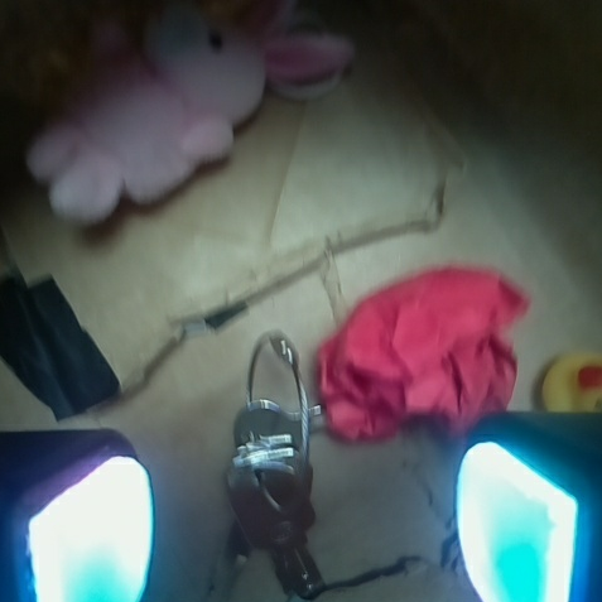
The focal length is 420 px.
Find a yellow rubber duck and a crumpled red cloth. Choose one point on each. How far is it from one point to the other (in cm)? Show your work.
Yellow rubber duck: at (596, 380), depth ≈ 11.1 cm
Crumpled red cloth: at (423, 348), depth ≈ 9.2 cm
Gap in the image plane ≈ 5.8 cm
Depth gap = 11.1 − 9.2 = 1.9 cm
Straight-line distance = √(gap in the image plane² + depth gap²) = √(5.8² + 1.9²) = 6.1 cm
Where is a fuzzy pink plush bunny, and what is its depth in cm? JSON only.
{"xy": [169, 104], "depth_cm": 11.6}
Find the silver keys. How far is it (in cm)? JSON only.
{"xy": [273, 472], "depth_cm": 13.1}
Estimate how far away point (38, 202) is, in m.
0.138
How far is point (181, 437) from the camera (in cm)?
13.4
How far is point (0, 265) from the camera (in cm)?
13.5
